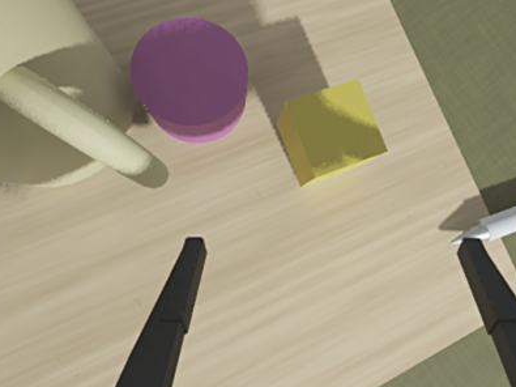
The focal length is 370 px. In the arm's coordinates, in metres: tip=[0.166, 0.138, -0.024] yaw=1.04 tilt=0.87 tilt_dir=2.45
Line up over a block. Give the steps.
Block: pixel (329, 132)
Spot straight below the gripper: (302, 239)
Gap right in the image ≈ 0.005 m
Gap up in the image ≈ 0.046 m
Image right, in the arm's axes = (cos(yaw), sin(yaw)) = (cos(1.04), sin(1.04)) = (0.506, 0.862)
Image up, in the arm's axes = (-sin(yaw), cos(yaw)) = (-0.862, 0.506)
Move = gap right × image right + gap up × image up = 0.005 × (0.506, 0.862) + 0.046 × (-0.862, 0.506) = (-0.037, 0.028) m
Target = tip + move = (0.166, 0.138) + (-0.037, 0.028) = (0.129, 0.166) m
Distance to move = √((-0.037)² + 0.028²) = 0.046 m
Lined up already (within 0.02 m)? 0.046 ≥ 0.02, so no
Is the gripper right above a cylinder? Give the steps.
Cylinder: pixel (191, 79)
Spot straight below the gripper: (302, 239)
Gap right in the image ≈ -0.053 m
Gap up in the image ≈ 0.066 m
Image right, in the arm's axes = (cos(yaw), sin(yaw)) = (cos(1.04), sin(1.04)) = (0.506, 0.862)
Image up, in the arm's axes = (-sin(yaw), cos(yaw)) = (-0.862, 0.506)
Move = gap right × image right + gap up × image up = -0.053 × (0.506, 0.862) + 0.066 × (-0.862, 0.506) = (-0.084, -0.012) m
Target = tip + move = (0.166, 0.138) + (-0.084, -0.012) = (0.082, 0.126) m
Distance to move = √((-0.084)² + (-0.012)²) = 0.085 m
Lined up (within 0.02 m)? 0.085 ≥ 0.02, so no
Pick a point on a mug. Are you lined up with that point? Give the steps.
Mug: pixel (48, 45)
Spot straight below the gripper: (302, 239)
Gap right in the image ≈ -0.083 m
Gap up in the image ≈ 0.052 m
Image right, in the arm's axes = (cos(yaw), sin(yaw)) = (cos(1.04), sin(1.04)) = (0.506, 0.862)
Image up, in the arm's axes = (-sin(yaw), cos(yaw)) = (-0.862, 0.506)
Move = gap right × image right + gap up × image up = -0.083 × (0.506, 0.862) + 0.052 × (-0.862, 0.506) = (-0.087, -0.045) m
Target = tip + move = (0.166, 0.138) + (-0.087, -0.045) = (0.079, 0.093) m
Distance to move = √((-0.087)² + (-0.045)²) = 0.098 m
Lined up (within 0.02 m)? 0.098 ≥ 0.02, so no
